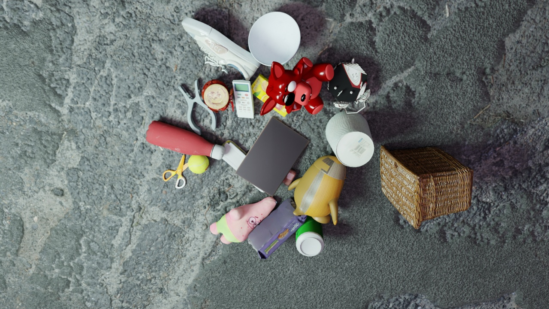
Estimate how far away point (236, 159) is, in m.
1.242
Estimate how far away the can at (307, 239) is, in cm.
128.0
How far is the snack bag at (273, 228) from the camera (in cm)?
126.9
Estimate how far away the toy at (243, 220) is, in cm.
129.9
